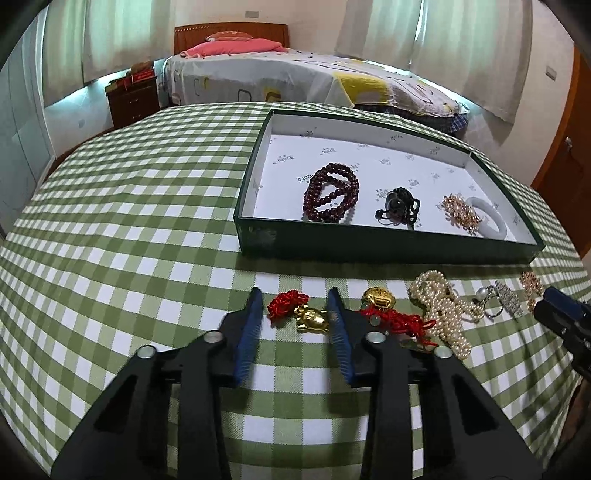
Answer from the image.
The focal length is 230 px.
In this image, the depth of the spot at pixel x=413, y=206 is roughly 20.3 cm.
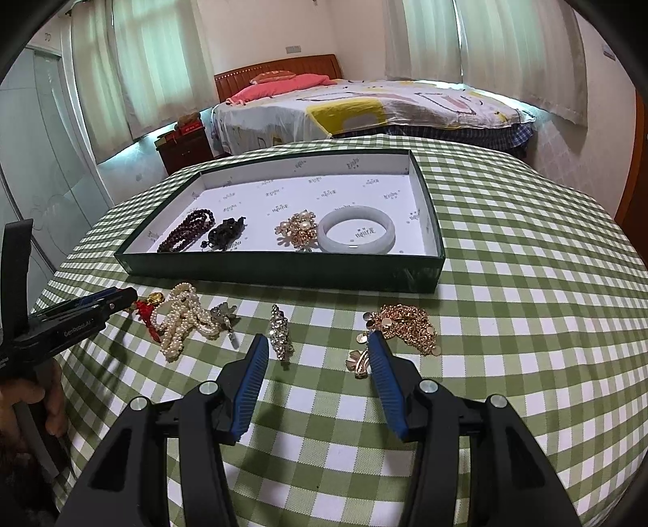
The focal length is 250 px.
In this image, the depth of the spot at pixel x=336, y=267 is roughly 16.2 cm.
